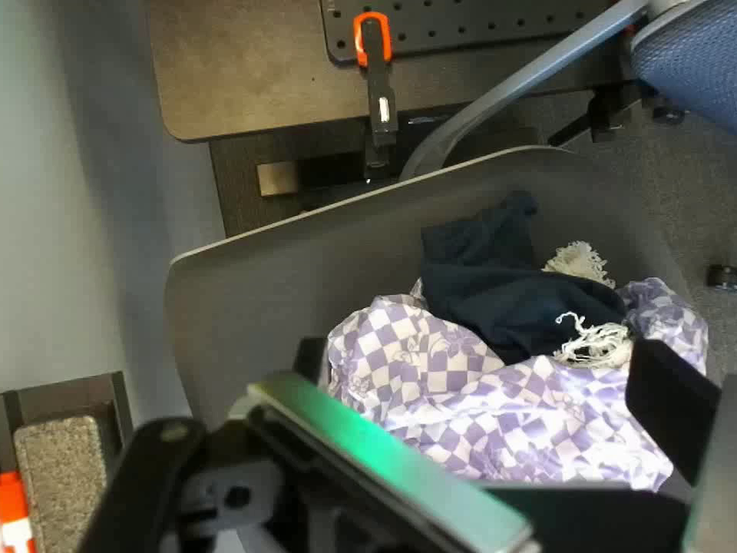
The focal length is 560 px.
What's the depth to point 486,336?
Approximately 43.5 centimeters.

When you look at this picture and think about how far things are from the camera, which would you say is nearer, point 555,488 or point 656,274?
Point 555,488.

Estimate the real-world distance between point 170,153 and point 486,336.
Approximately 73.8 centimeters.

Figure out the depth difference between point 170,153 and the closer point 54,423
Approximately 62.0 centimeters.

